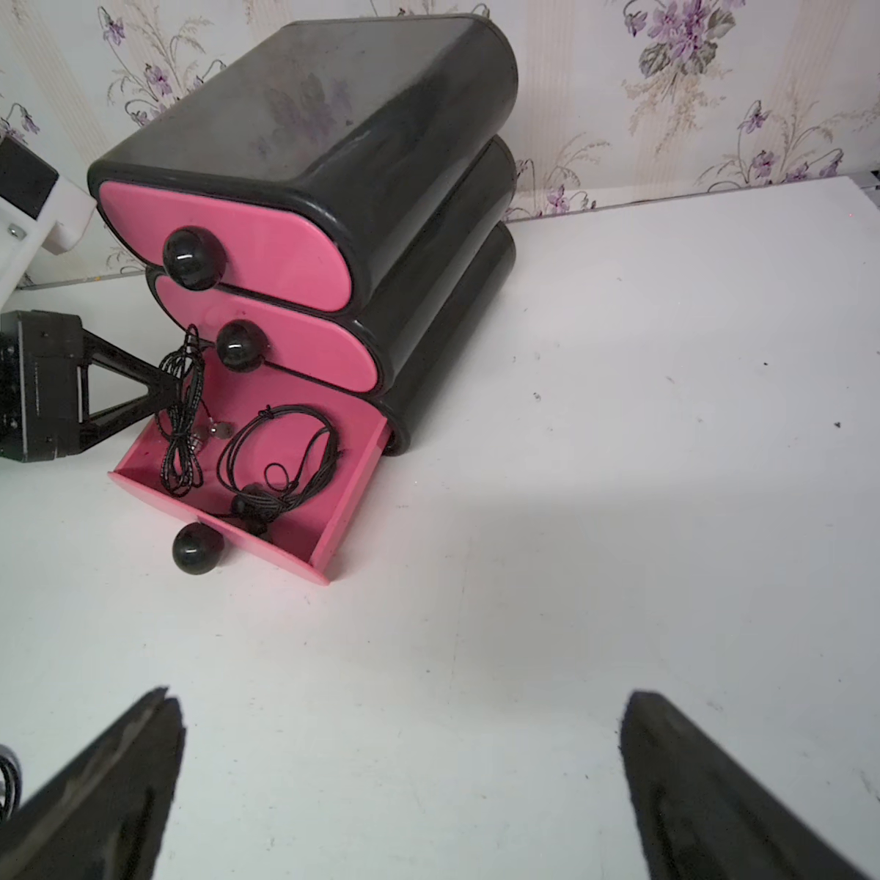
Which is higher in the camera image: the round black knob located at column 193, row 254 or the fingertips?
the round black knob located at column 193, row 254

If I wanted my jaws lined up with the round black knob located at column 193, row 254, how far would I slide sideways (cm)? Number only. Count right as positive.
-10.2

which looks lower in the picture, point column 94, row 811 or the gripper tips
point column 94, row 811

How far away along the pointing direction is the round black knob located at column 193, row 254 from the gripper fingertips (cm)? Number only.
19.9

